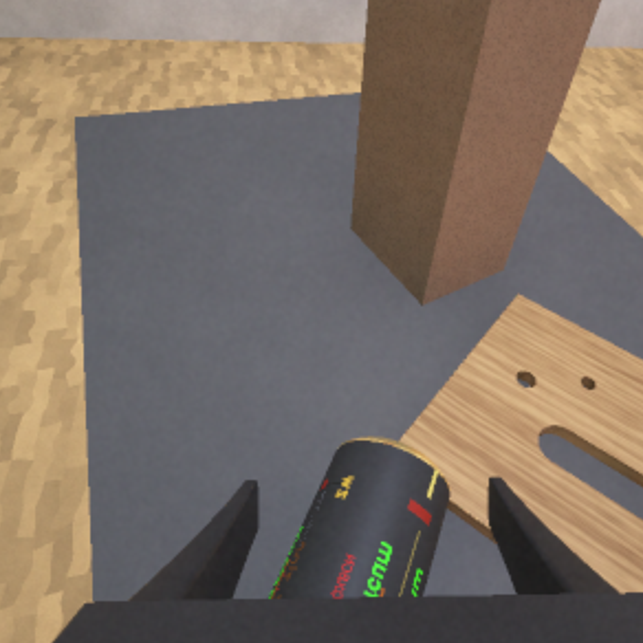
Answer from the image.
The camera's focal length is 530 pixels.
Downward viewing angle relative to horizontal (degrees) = 49
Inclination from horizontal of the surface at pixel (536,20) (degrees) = 90
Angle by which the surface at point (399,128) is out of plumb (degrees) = 0
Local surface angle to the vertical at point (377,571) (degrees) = 72
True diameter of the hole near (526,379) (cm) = 1.2
